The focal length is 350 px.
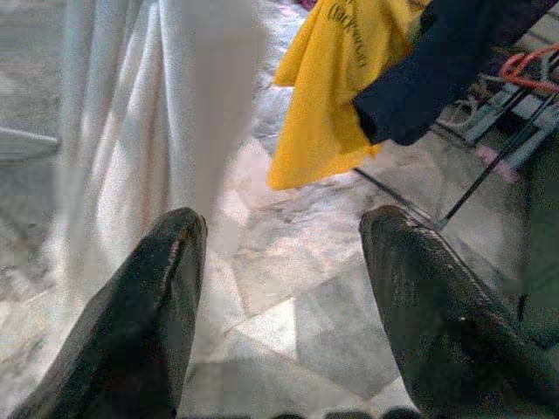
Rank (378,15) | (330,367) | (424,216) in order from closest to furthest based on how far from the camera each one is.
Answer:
(378,15)
(330,367)
(424,216)

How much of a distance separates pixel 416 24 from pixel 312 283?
671 millimetres

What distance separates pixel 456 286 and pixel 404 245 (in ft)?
0.058

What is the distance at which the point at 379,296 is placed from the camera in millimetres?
91

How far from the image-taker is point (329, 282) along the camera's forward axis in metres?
0.996

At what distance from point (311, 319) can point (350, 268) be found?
0.215 m

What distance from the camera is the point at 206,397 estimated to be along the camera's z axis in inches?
29.32

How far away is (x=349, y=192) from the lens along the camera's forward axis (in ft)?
4.152

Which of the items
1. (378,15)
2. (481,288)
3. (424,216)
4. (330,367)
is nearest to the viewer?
(481,288)

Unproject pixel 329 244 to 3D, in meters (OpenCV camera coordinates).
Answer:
(0.152, 0.123, 1.083)

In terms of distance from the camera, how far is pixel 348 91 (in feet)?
2.473

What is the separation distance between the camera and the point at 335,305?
3.139 feet

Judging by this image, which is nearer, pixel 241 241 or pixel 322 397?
pixel 322 397

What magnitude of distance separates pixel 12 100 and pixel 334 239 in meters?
1.096

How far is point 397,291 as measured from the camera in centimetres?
7.7

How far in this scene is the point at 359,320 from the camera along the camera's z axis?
3.103 feet

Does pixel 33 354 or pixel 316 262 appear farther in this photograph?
pixel 316 262

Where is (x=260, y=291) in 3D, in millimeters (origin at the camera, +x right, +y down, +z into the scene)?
(-52, 227, 925)

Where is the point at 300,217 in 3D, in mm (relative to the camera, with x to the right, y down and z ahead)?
(63, 41, 1122)

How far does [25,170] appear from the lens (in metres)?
0.953

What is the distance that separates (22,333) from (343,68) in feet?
2.822

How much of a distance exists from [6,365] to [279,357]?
554 mm

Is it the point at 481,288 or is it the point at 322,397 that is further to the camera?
the point at 322,397
